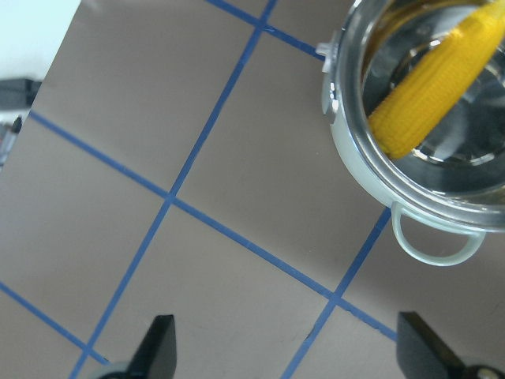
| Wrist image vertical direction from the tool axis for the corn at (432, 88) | up |
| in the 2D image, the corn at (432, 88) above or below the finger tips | above |
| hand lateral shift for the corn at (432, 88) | 143 millimetres to the right |
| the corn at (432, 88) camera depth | 319 millimetres |
